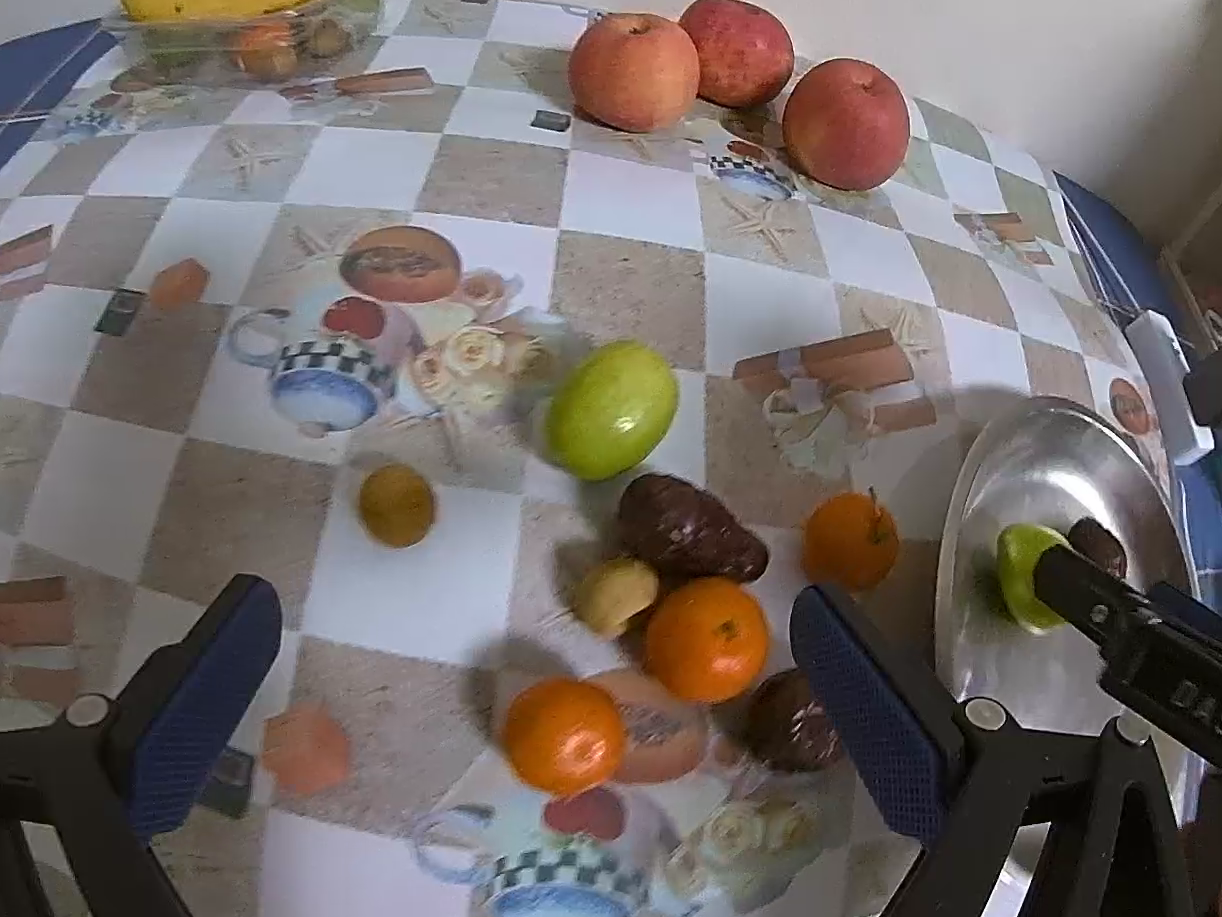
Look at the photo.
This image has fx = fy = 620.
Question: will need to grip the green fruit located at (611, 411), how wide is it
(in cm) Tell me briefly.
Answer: The green fruit located at (611, 411) is roughly 4.9 centimetres across.

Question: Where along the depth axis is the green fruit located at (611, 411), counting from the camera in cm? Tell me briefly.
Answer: From the viewpoint of this photo, the green fruit located at (611, 411) is 19.4 centimetres away.

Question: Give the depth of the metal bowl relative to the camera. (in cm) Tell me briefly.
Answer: The z-distance from the camera to the metal bowl is 22.7 centimetres.

